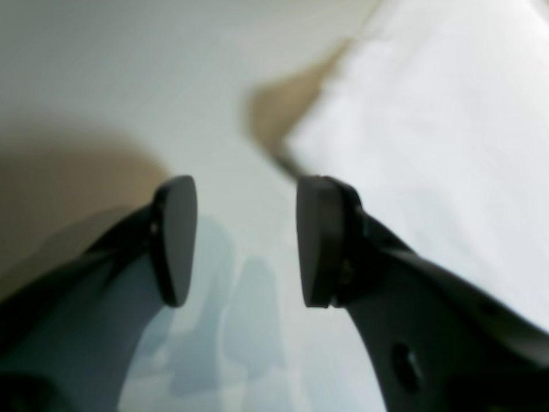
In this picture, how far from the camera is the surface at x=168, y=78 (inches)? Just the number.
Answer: 6.9
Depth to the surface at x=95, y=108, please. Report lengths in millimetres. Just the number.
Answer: 152
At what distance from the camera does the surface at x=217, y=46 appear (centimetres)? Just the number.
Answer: 19.6
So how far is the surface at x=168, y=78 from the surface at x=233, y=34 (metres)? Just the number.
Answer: 0.060
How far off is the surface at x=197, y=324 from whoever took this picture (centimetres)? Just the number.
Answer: 13.4
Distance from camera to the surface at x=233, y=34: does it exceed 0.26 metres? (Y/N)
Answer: N.
